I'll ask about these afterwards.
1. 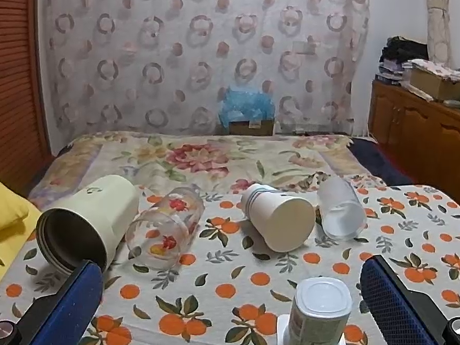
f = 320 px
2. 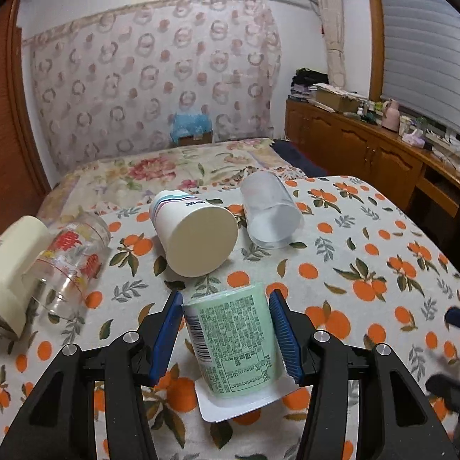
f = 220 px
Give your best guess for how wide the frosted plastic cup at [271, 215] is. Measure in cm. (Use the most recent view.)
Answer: 5.3 cm
